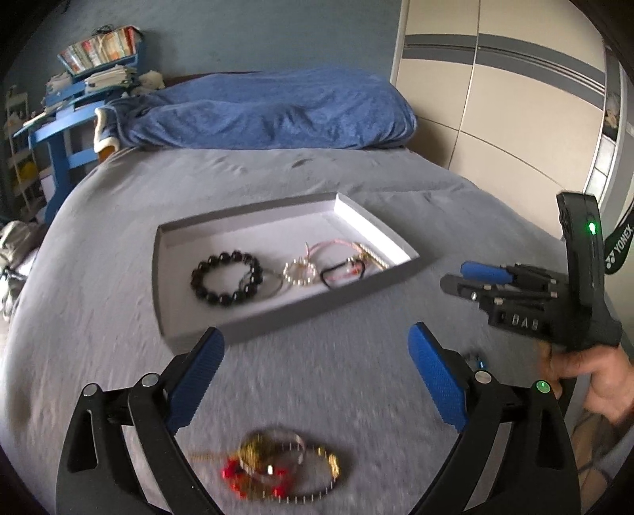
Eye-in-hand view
The spot at pixel column 262, row 117 and the spot at pixel column 253, row 304 differ in depth, and the closer of them is the spot at pixel column 253, row 304.
Of the pair the spot at pixel column 322, row 439 and the spot at pixel column 372, row 249, the one farther out is the spot at pixel column 372, row 249.
Looking through the camera, the spot at pixel column 235, row 124 is about 30.6 inches away.
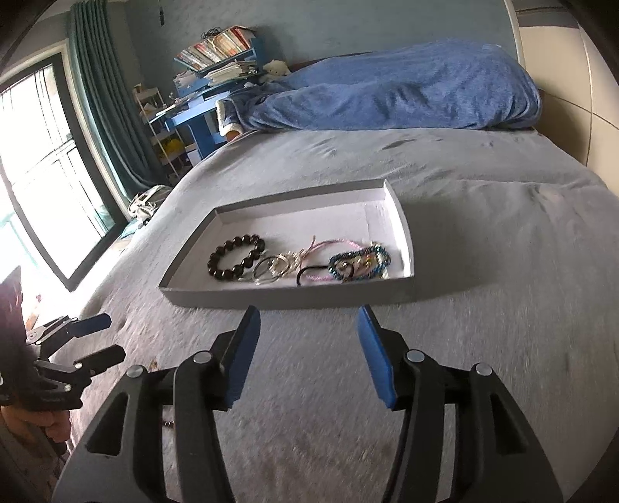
The spot at pixel column 421, row 319 and the spot at pixel column 481, row 222 differ in depth, and the closer of them is the spot at pixel column 421, row 319.
Of the pair the spot at pixel column 218, row 163 and the spot at pixel column 280, row 387, the one farther out is the spot at pixel column 218, row 163.
Looking through the camera, the spot at pixel column 238, row 86 is about 43.1 inches away.
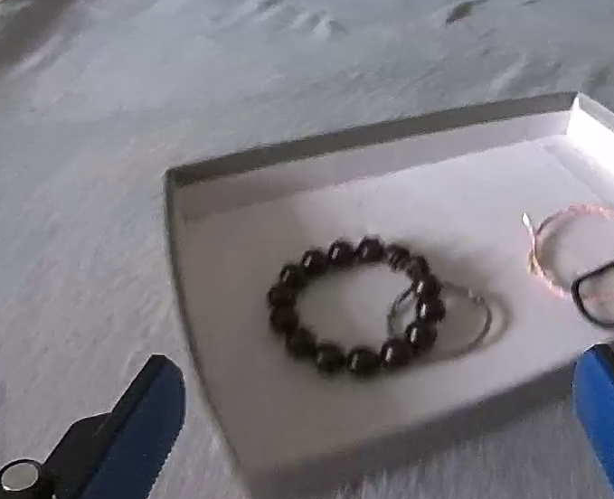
The spot at pixel column 307, row 451 and the spot at pixel column 534, row 181 differ in depth, and the closer of them is the spot at pixel column 307, row 451.
Of the pair the spot at pixel column 299, row 165 and the spot at pixel column 299, row 108, the one farther out is the spot at pixel column 299, row 108.
Looking through the camera, the spot at pixel column 456, row 168 is about 13.7 inches away.
